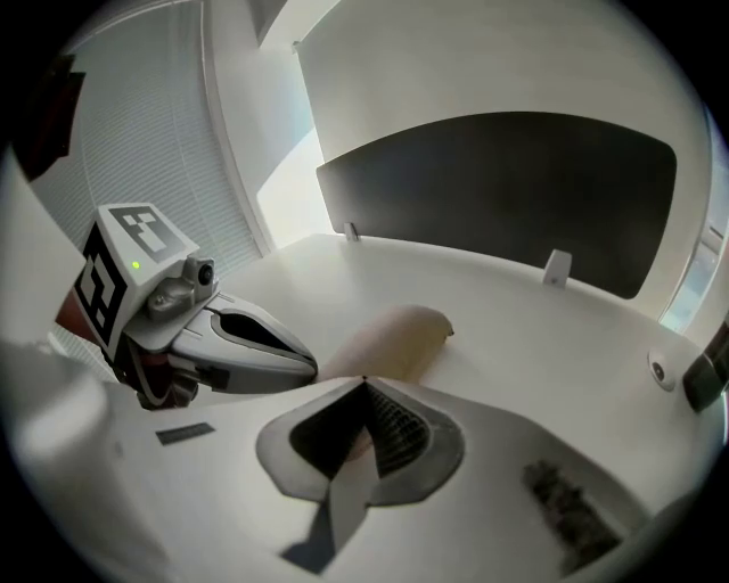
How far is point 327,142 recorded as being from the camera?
0.585 meters

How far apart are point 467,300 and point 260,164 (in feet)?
2.801

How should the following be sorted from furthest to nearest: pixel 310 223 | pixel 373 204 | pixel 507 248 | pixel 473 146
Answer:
1. pixel 310 223
2. pixel 373 204
3. pixel 507 248
4. pixel 473 146

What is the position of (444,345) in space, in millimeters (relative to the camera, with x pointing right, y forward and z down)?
(89, 185, 62)

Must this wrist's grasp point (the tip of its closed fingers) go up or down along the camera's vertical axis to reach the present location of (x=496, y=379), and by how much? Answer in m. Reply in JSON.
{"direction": "down", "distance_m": 0.034}

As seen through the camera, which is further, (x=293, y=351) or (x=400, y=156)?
(x=400, y=156)

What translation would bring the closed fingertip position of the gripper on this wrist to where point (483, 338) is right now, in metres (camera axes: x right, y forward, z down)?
(0.143, 0.070, 0.002)

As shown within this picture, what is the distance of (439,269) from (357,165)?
0.324 metres

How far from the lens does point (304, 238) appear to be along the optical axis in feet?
2.501

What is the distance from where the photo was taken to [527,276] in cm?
23.5

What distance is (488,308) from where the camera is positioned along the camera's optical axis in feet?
0.692

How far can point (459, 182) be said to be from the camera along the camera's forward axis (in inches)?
9.69

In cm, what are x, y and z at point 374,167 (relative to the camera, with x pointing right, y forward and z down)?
(1.5, 34.6, -28.7)

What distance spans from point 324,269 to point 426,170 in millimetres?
320

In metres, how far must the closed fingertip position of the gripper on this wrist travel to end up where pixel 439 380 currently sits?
0.099

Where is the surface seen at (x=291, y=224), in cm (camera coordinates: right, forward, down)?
(-35.7, 73.2, -31.3)

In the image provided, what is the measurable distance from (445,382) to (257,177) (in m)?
0.874

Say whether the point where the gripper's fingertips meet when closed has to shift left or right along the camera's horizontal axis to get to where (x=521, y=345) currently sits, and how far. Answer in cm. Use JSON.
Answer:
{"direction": "right", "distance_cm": 18.2}

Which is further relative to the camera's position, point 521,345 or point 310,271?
point 310,271

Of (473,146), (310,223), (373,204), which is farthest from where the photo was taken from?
(310,223)

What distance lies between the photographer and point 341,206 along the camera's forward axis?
51.2 centimetres

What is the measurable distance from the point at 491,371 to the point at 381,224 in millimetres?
408

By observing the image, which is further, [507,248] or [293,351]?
[507,248]

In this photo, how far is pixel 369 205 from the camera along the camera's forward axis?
42.9cm

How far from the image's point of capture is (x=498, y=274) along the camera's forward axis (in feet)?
0.848

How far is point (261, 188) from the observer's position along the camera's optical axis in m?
0.588

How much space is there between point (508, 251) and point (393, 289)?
0.218 m
